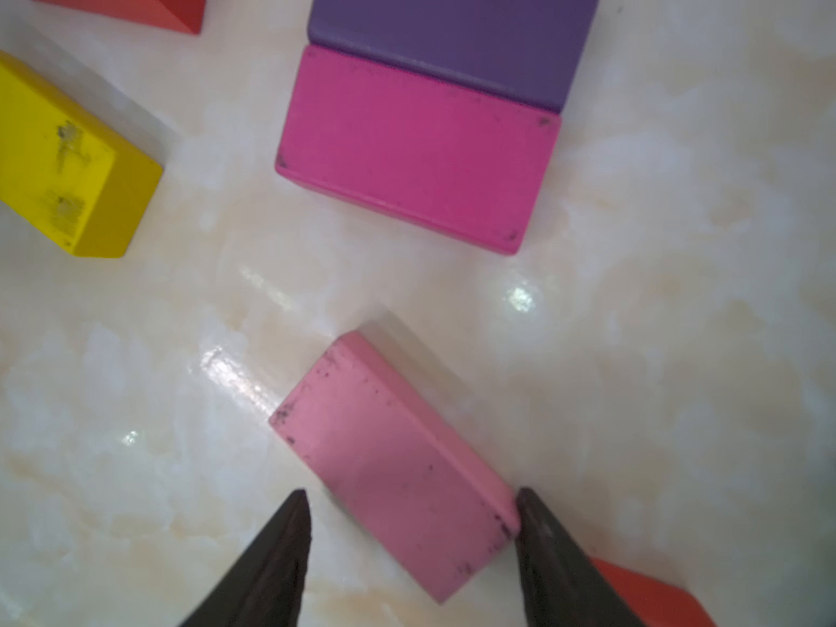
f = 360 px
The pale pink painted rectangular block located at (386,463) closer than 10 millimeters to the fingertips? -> No.
